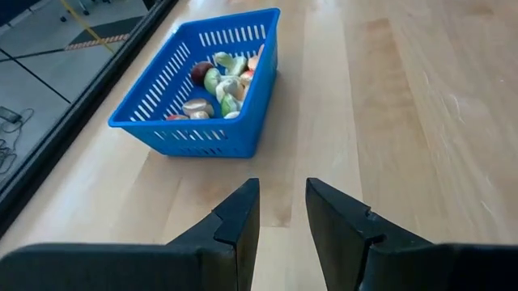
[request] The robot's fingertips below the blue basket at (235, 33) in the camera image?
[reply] Yes
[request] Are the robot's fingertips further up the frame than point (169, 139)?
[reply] No
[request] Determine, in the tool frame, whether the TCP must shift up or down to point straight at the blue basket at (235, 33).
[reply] Up
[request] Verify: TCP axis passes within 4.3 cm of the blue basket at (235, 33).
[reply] No
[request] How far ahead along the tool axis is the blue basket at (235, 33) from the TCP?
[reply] Approximately 200 mm
